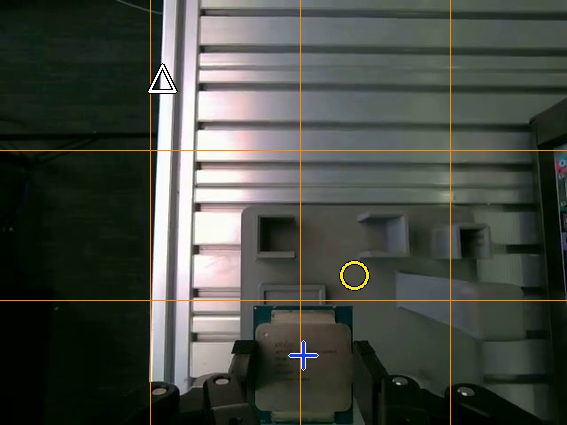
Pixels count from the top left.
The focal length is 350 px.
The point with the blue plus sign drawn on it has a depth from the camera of 0.15 m.
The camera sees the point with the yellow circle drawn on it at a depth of 0.32 m.
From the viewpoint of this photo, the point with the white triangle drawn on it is 0.35 m away.
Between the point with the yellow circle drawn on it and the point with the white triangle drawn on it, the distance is 0.27 m.
